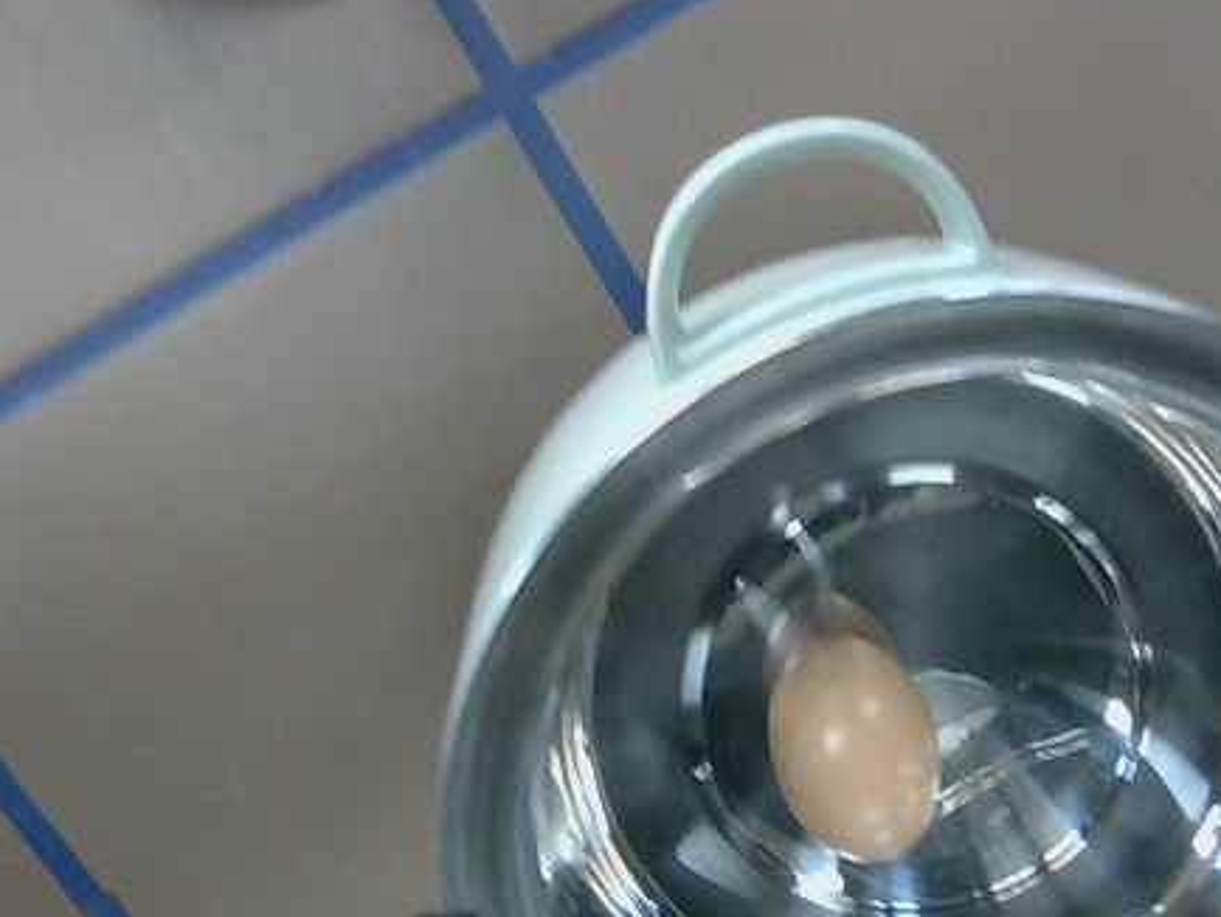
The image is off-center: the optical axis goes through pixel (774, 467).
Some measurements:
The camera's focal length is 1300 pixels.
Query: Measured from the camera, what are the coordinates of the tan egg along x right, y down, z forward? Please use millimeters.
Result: (20, 68, 326)
